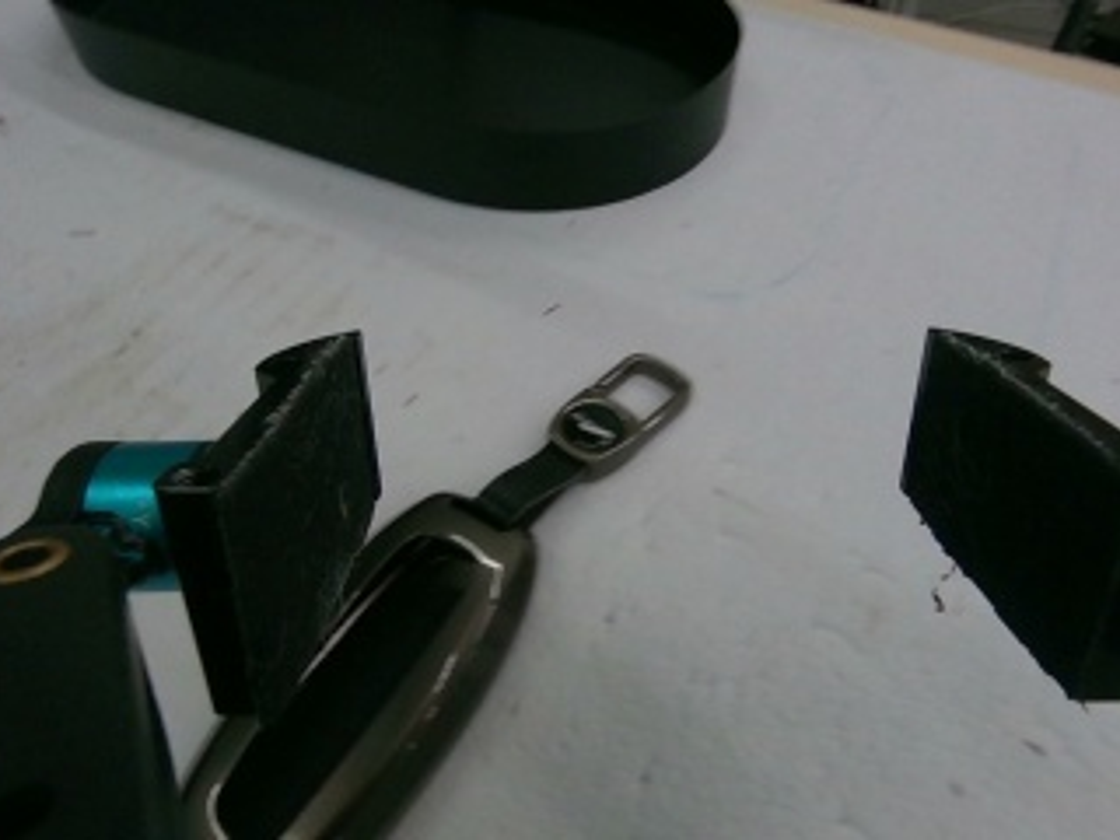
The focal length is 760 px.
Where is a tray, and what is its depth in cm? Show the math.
Pixel: (418, 89)
Edge pixels: (162, 105), (726, 105)
Apparent size = 726 − 162 = 564 px
Physical size ≈ 21.3 cm
Depth = focal length × physical size ÷ apparent size = 760 × 21.3 ÷ 564 = 28.7 cm
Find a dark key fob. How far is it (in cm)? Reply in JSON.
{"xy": [365, 684], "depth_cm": 14.9}
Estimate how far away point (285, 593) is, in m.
0.084
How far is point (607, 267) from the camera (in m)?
0.240
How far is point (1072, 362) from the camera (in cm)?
21.8
